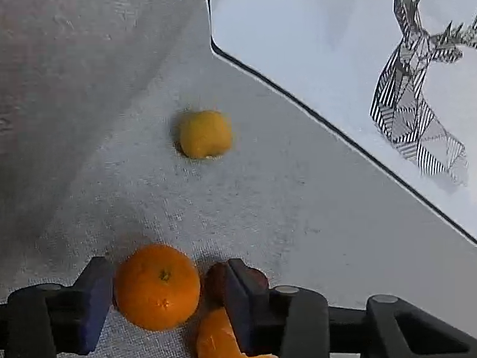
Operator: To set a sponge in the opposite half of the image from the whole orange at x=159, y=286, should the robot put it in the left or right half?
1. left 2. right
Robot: 2.
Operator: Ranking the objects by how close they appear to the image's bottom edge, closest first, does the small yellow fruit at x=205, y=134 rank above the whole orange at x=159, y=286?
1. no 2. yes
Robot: 1.
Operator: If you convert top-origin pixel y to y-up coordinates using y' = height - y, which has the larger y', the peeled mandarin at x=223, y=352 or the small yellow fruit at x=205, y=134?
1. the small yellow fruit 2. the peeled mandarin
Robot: 1.
